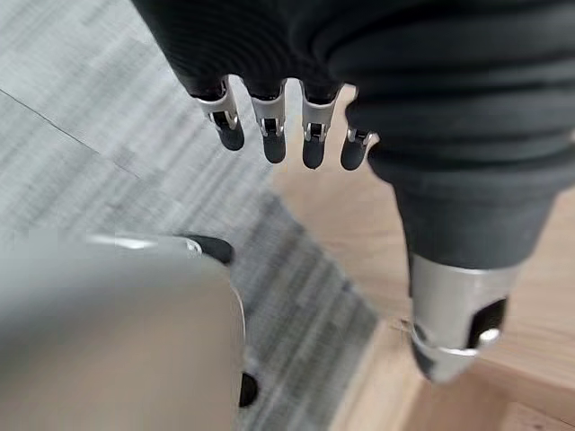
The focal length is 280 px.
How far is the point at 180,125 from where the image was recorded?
61.5 centimetres

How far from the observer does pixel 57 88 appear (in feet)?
1.893

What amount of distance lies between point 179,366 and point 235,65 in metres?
0.176

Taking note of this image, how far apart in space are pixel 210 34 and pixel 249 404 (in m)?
0.639

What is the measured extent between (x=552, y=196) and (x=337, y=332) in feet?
2.029

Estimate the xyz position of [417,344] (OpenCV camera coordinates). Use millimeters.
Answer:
(38, 35, 87)

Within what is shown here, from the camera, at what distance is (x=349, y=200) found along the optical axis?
0.388 meters

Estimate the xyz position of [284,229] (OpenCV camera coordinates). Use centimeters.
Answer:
(-2.2, -0.4, 62.8)

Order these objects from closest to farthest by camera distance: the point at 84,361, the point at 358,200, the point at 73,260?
the point at 84,361 → the point at 73,260 → the point at 358,200

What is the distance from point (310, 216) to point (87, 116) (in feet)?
1.651

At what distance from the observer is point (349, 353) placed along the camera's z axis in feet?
2.051

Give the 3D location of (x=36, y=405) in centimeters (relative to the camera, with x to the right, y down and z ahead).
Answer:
(-10.1, 6.8, 10.8)

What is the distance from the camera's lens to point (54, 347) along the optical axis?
12.1cm

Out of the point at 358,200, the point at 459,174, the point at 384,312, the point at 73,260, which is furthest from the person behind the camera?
the point at 384,312

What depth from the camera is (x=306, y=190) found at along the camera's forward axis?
1.579 feet

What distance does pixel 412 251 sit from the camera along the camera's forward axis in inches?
2.84

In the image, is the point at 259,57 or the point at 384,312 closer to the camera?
the point at 259,57

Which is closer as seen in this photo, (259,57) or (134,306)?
(259,57)

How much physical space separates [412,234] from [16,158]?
2.468 ft

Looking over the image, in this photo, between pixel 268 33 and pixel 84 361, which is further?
pixel 84 361

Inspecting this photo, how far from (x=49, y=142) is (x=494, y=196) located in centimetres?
74.8

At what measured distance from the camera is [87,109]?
1.910 ft

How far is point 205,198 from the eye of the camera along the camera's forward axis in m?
0.602
